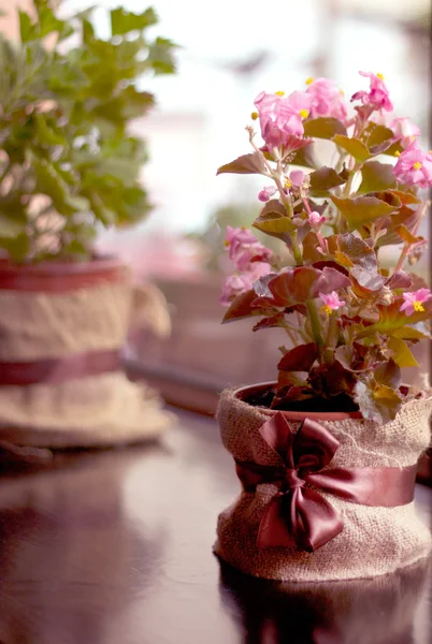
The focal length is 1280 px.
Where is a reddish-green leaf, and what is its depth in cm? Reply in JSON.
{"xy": [305, 284], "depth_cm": 74.9}
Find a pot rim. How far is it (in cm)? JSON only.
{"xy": [300, 413], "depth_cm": 76.9}
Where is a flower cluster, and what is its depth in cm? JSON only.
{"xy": [244, 263], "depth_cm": 82.8}
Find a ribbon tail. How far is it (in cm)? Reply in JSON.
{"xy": [299, 521], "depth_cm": 75.5}
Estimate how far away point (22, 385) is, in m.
1.074
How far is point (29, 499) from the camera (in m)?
0.948
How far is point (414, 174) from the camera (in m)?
0.760
